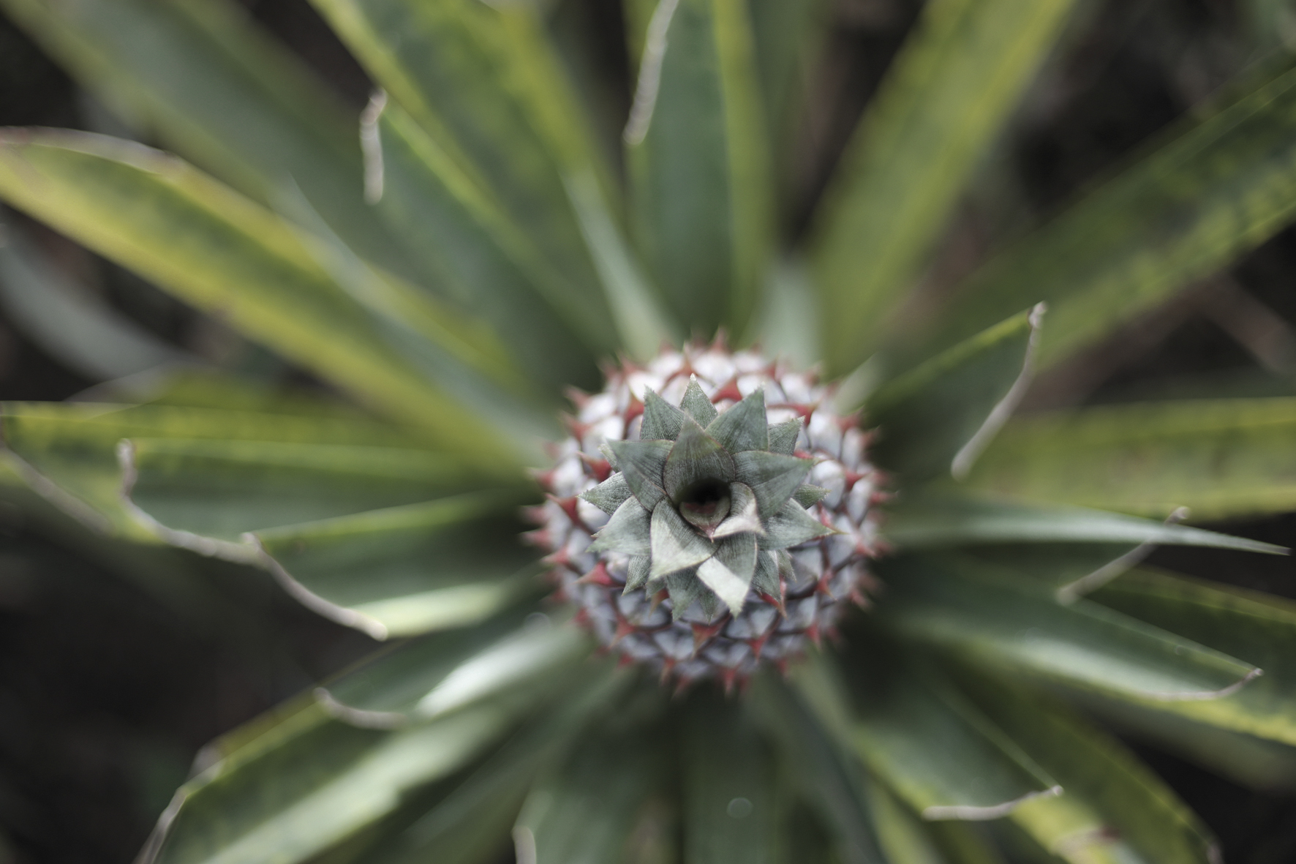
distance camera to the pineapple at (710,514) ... 0.27m
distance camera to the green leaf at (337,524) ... 0.31m
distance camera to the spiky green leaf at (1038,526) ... 0.29m
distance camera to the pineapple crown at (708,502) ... 0.28m
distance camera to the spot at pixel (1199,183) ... 0.33m
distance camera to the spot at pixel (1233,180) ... 0.32m
